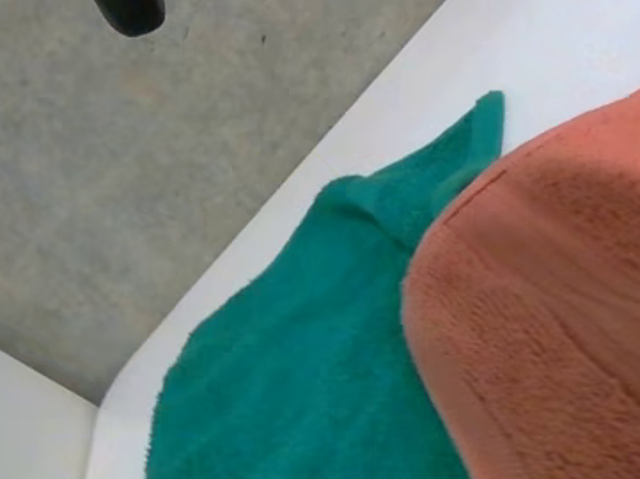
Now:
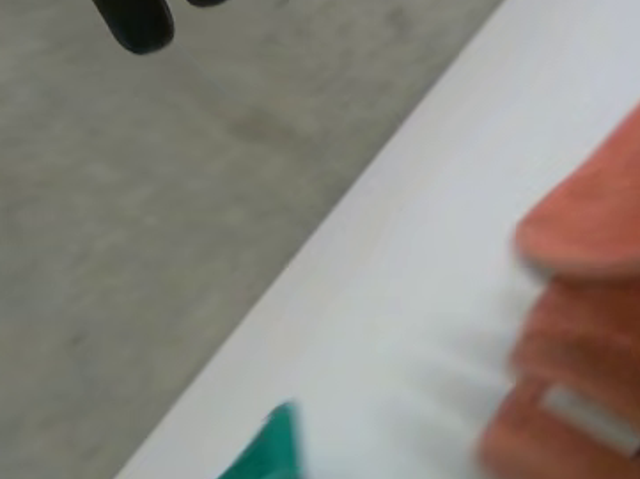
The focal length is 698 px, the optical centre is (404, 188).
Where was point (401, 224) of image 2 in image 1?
out of view
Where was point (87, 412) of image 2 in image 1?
[272, 108]
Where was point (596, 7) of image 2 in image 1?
out of view
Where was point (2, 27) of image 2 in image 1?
out of view
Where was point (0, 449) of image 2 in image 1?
[199, 132]
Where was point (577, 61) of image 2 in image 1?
out of view
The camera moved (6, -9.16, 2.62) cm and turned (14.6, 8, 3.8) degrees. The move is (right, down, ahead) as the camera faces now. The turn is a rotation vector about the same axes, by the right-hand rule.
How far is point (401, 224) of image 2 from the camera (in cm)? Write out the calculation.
Same point in image 1: out of view, so can't triangulate
Depth by eye ≈ 50.2 cm
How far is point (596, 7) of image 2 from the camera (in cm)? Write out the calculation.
Same point in image 1: out of view, so can't triangulate
Depth by eye ≈ 52.0 cm
